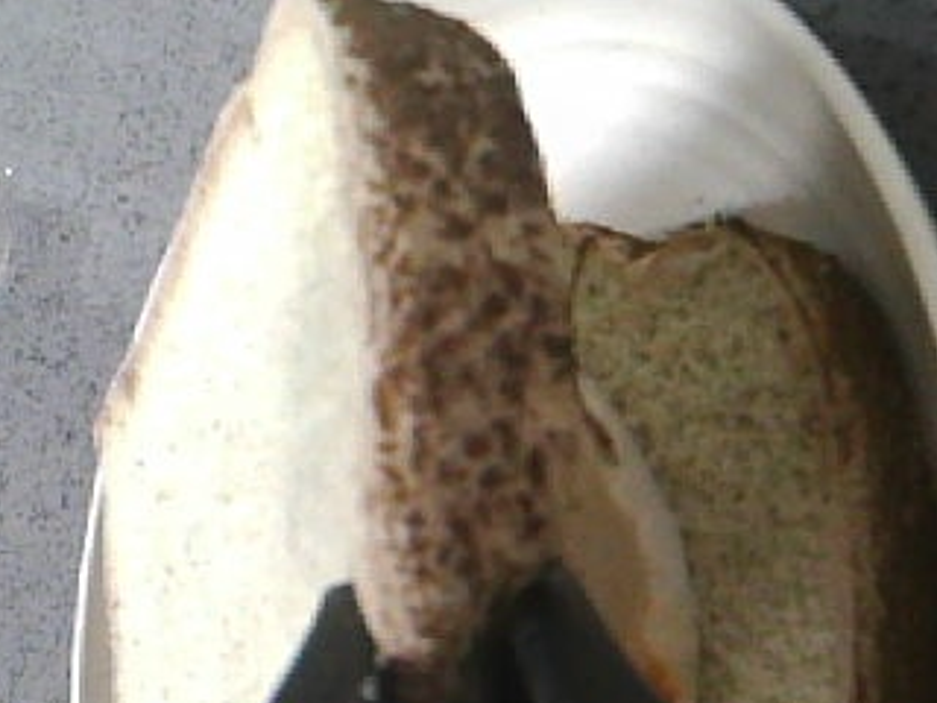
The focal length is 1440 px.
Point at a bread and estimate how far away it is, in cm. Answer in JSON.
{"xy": [748, 367], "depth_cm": 15.8}
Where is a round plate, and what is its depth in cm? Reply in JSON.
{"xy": [683, 98], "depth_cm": 18.9}
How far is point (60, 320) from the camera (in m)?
0.352
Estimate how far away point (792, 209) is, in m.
0.173
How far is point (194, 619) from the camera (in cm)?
16.7
